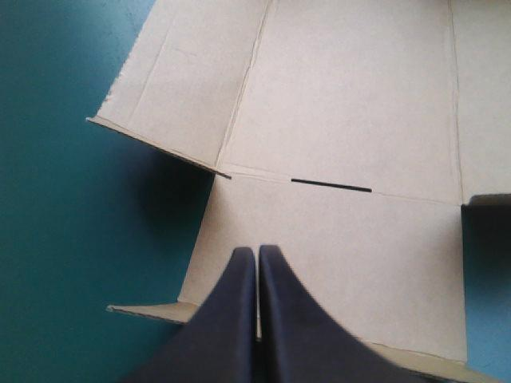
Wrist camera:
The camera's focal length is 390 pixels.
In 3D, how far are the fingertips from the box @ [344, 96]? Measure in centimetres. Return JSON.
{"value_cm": 24.2}
